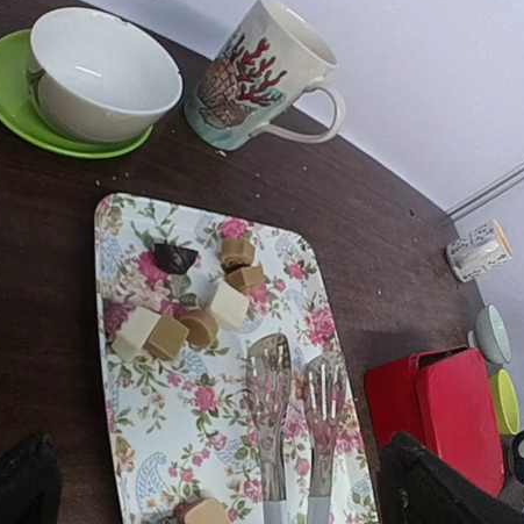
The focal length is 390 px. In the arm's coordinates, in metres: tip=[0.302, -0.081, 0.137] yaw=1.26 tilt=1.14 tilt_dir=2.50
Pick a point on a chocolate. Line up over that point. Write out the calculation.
Chocolate: pixel (173, 259)
Spot straight below the gripper: (83, 468)
Offset right in the image ≈ 0.035 m
Offset up in the image ≈ 0.135 m
Image right, in the arm's axes = (cos(yaw), sin(yaw)) = (cos(1.26), sin(1.26)) = (0.306, 0.952)
Image up, in the arm's axes = (-sin(yaw), cos(yaw)) = (-0.952, 0.306)
Move = offset right × image right + offset up × image up = 0.035 × (0.306, 0.952) + 0.135 × (-0.952, 0.306) = (-0.118, 0.075) m
Target = tip + move = (0.302, -0.081) + (-0.118, 0.075) = (0.184, -0.006) m
Distance to move = √((-0.118)² + 0.075²) = 0.140 m
Lined up already (within 0.02 m)? 0.140 ≥ 0.02, so no
